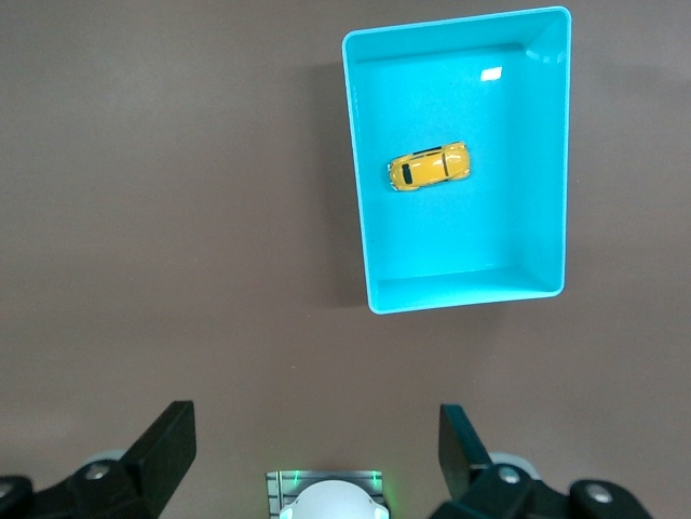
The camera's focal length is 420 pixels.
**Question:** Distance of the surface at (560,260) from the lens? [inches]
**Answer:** Approx. 19.5in

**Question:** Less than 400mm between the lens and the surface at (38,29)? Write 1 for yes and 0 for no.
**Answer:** 0

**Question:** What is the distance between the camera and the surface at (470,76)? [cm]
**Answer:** Approx. 54.1cm

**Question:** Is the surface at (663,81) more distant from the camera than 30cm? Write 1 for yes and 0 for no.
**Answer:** 1

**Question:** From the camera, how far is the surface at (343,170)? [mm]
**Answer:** Approx. 575mm

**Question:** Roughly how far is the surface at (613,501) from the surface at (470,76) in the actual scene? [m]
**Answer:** Approx. 0.545m

